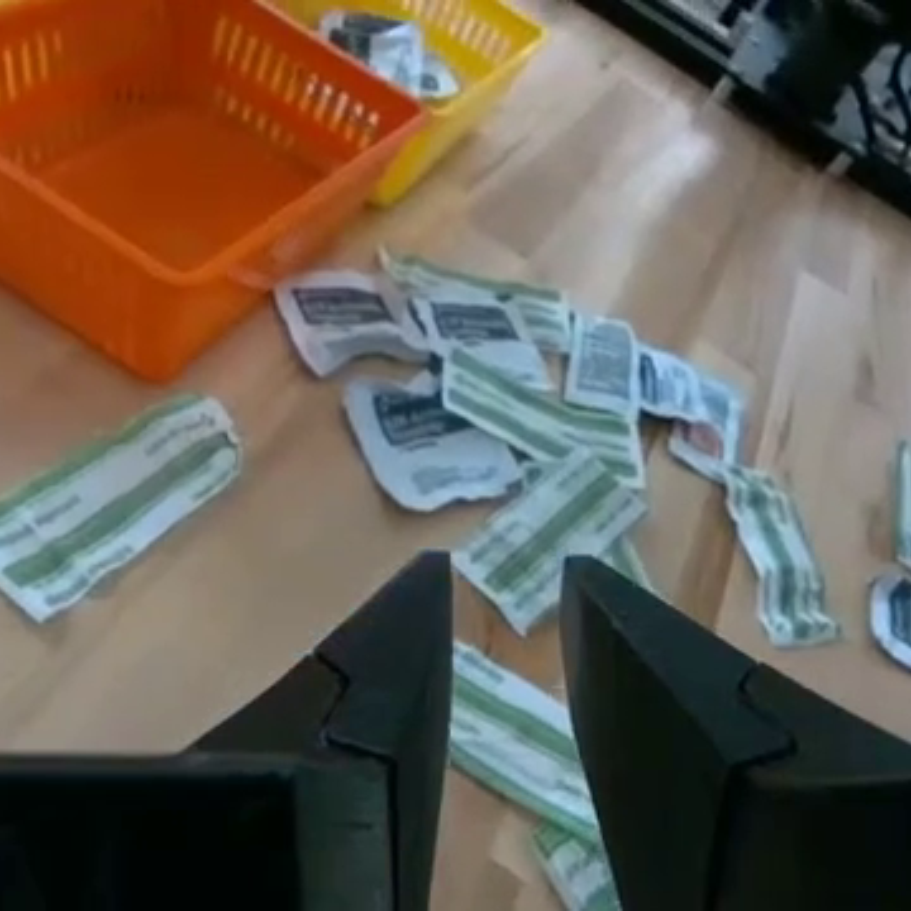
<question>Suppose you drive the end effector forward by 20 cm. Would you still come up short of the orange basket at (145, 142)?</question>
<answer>Yes</answer>
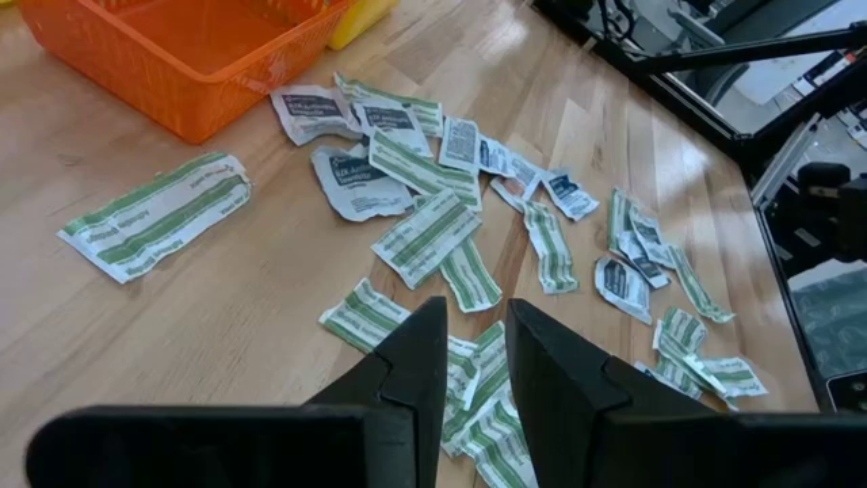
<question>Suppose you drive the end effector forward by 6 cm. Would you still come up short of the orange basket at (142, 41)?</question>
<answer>Yes</answer>
